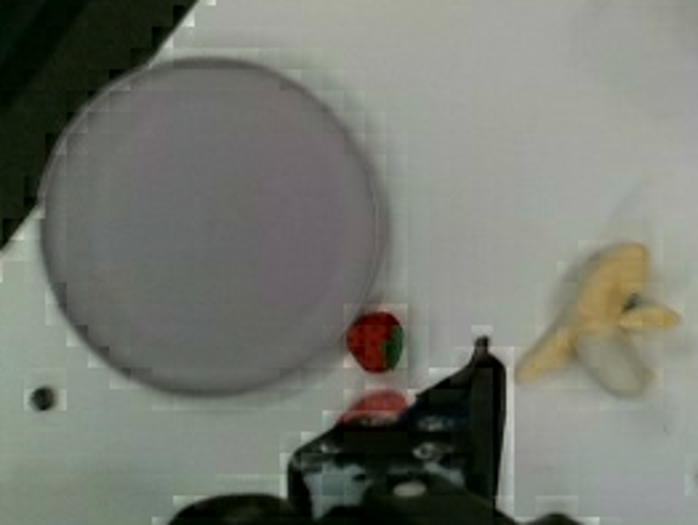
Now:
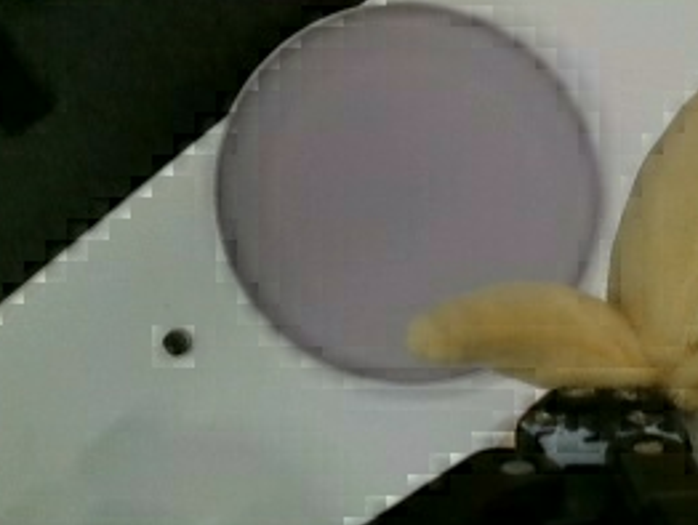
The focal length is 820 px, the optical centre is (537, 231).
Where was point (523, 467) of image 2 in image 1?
on the gripper
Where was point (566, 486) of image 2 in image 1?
on the gripper
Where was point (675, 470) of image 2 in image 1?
on the gripper
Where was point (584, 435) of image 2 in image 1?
on the gripper
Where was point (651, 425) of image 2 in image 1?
on the gripper
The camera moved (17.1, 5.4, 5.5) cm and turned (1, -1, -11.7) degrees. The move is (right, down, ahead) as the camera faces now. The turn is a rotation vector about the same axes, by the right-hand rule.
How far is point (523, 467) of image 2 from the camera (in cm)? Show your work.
Same point in image 1: it moves with the camera, so can't triangulate
Estimated depth ≈ 10.9 cm
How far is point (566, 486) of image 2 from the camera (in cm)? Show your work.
Same point in image 1: it moves with the camera, so can't triangulate
Estimated depth ≈ 11.2 cm
